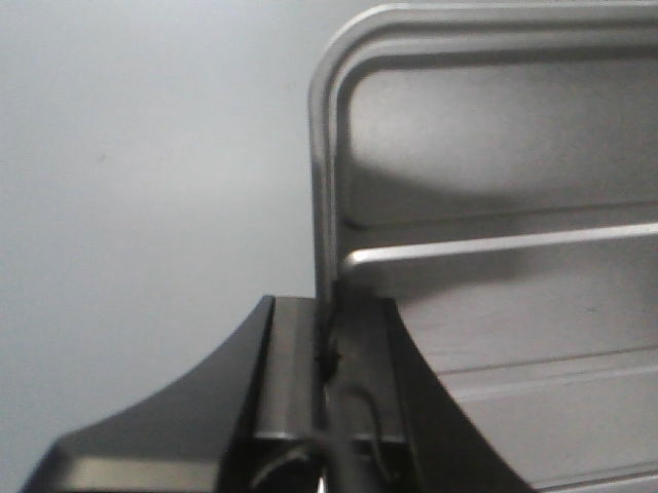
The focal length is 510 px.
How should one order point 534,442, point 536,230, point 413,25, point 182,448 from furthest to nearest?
point 534,442
point 536,230
point 413,25
point 182,448

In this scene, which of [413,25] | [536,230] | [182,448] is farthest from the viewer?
[536,230]

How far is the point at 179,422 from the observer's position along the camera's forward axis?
6.8 cm

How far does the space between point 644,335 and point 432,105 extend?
0.098 metres

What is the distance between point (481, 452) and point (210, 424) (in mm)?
37

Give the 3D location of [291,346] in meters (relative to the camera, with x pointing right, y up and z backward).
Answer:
(-0.005, -0.026, -0.106)

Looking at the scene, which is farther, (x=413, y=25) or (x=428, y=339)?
(x=428, y=339)

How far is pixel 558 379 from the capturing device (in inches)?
5.96

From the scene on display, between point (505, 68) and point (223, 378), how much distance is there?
87 mm

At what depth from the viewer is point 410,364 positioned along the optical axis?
9.3 cm

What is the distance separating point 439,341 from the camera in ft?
0.458

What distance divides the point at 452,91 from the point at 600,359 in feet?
0.316

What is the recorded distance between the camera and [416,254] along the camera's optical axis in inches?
4.74

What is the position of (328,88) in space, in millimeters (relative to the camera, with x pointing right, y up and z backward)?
(2, 27, -103)

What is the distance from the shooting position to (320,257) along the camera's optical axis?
11.3 cm

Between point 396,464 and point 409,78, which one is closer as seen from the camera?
point 396,464

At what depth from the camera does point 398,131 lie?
0.113m

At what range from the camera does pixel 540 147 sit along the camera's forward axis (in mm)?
122

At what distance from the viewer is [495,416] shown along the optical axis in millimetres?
154

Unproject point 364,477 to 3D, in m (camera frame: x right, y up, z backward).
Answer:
(0.006, -0.035, -0.070)

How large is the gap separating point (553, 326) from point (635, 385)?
41 millimetres

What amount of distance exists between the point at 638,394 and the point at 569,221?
72mm
